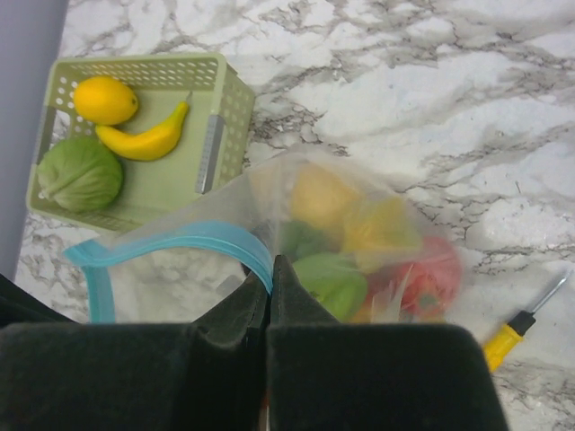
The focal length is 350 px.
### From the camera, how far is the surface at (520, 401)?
Roughly 29.9 centimetres

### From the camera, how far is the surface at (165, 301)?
Roughly 46.7 centimetres

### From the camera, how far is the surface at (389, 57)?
Roughly 36.8 centimetres

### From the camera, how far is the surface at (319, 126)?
Roughly 39.5 centimetres

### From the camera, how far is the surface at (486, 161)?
Roughly 32.4 centimetres

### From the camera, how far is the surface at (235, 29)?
Roughly 45.3 centimetres

